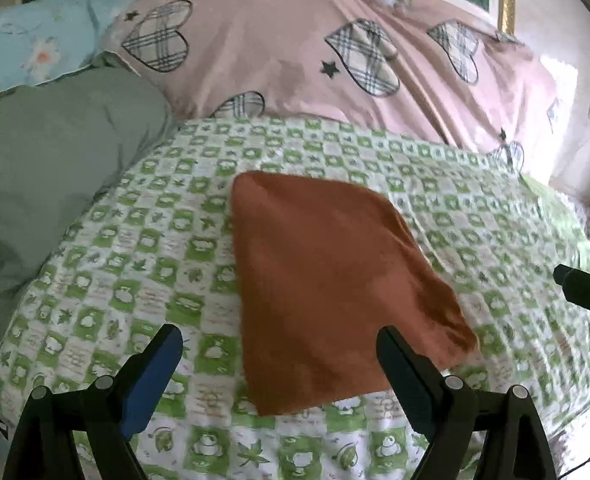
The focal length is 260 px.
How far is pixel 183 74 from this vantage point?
49.5 centimetres

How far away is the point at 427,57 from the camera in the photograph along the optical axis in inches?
19.22

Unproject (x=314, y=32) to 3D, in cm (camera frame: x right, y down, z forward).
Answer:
(5.1, -45.4, 44.3)

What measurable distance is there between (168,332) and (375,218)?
0.31 metres

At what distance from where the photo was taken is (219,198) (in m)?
0.40

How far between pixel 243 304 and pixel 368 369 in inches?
5.08

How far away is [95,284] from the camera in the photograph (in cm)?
25.7

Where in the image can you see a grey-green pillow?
[45,172]

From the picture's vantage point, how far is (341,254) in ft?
0.94

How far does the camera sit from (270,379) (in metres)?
0.19

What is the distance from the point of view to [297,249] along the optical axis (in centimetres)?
28.8

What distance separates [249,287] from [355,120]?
531mm

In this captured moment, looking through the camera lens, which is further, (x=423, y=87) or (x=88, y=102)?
(x=423, y=87)

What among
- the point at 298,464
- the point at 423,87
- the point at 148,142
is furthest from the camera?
the point at 423,87

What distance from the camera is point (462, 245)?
0.37 meters

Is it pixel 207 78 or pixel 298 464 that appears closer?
pixel 298 464

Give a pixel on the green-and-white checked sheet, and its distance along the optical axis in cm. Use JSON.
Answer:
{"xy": [147, 258], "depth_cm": 30.1}

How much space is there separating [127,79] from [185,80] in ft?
0.48

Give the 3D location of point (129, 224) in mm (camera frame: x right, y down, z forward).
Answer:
(-248, -27, 340)

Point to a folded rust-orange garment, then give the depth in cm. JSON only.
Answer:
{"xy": [327, 284], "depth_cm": 25.5}
